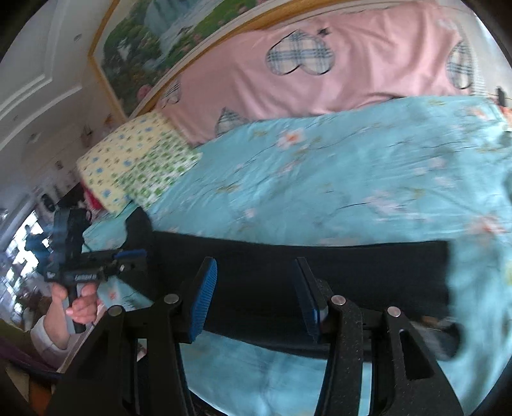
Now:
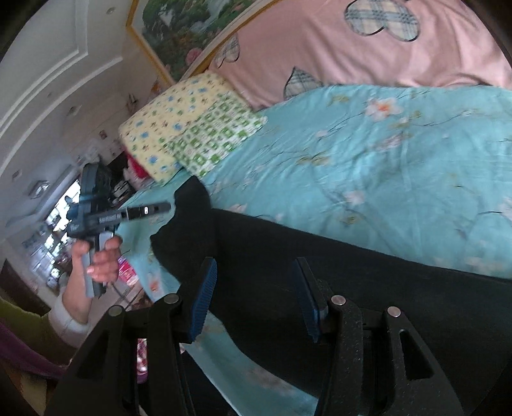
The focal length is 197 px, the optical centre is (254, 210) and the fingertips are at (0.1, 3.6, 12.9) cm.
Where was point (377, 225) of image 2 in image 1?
[259, 228]
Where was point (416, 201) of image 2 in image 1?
[290, 208]
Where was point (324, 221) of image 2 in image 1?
[226, 232]
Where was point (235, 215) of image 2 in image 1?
[172, 234]
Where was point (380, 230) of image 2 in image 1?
[260, 232]
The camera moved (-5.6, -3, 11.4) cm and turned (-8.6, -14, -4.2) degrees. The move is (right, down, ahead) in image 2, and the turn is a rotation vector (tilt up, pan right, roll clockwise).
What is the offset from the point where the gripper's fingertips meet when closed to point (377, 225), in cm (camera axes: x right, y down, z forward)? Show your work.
Same point in image 1: (259, 228)
Lens distortion: too large to triangulate
Estimated depth ≈ 19.0 cm
Right of the camera ≈ 13.7 cm
Down from the camera ≈ 1.6 cm
Offset = (right, down, depth) − fingertips = (13.7, 1.6, 19.0) − (0.1, 3.6, 12.9) = (13.6, -2.0, 6.1) cm
Between the fingers? no
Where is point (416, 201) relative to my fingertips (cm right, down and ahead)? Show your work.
Same point in image 1: (290, 208)
Lens distortion: too large to triangulate
Estimated depth ≈ 17.2 cm
Right of the camera ≈ 18.9 cm
Down from the camera ≈ -1.1 cm
Offset = (right, down, depth) − fingertips = (18.9, -1.1, 17.2) − (0.1, 3.6, 12.9) = (18.8, -4.7, 4.3) cm
Between the fingers? no
